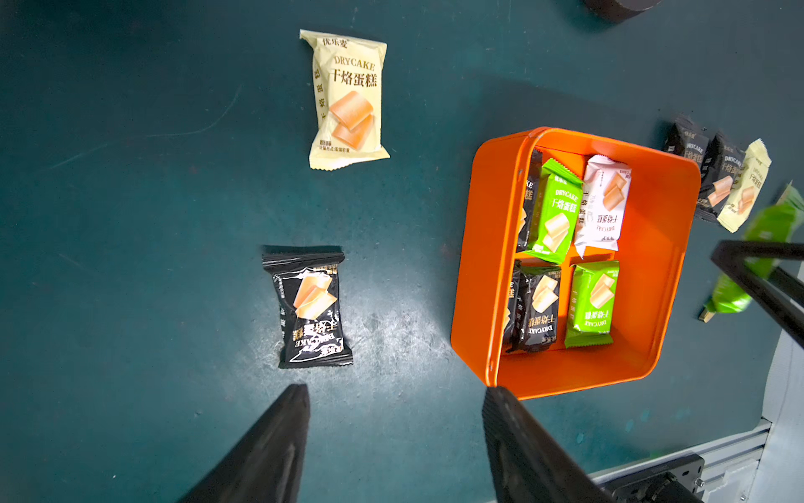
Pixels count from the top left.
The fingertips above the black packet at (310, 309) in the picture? no
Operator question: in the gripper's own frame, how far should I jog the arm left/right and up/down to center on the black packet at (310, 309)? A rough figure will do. left: 6 cm, then down: 3 cm
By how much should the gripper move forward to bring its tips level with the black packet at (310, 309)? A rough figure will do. ~9 cm
